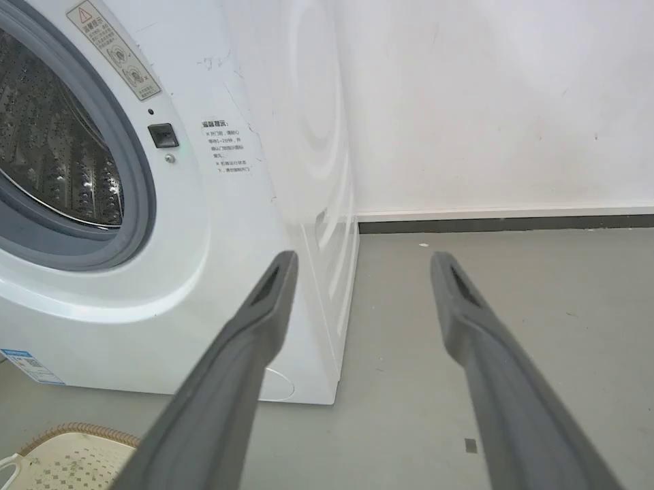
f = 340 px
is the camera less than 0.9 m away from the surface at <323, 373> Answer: Yes
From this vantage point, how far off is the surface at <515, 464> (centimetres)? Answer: The estimated depth of the surface at <515, 464> from the camera is 5.5 cm.
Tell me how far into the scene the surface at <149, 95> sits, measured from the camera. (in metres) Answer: Looking through the camera, the surface at <149, 95> is about 0.298 m away.
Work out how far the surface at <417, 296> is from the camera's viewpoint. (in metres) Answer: The range from the camera to the surface at <417, 296> is 0.736 m.
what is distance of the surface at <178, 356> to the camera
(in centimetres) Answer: The estimated depth of the surface at <178, 356> from the camera is 52.4 cm.
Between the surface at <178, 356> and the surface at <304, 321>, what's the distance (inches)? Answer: distance from the surface at <178, 356> to the surface at <304, 321> is roughly 9.2 in
